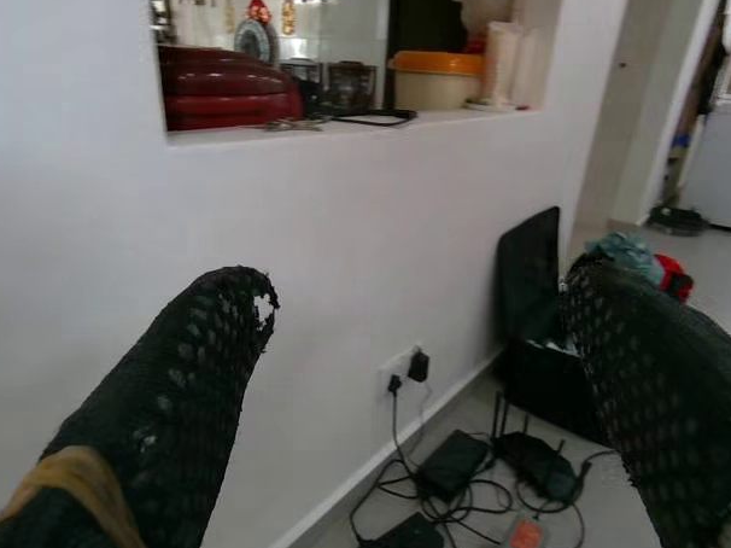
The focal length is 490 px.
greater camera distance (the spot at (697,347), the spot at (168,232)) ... The spot at (168,232).
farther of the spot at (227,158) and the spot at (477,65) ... The spot at (477,65).
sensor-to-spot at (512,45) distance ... 106.4 centimetres.
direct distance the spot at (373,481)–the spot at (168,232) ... 80.0 centimetres.
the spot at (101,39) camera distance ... 45.4 centimetres.
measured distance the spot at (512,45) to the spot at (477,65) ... 8.3 centimetres.
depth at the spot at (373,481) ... 112.2 centimetres.
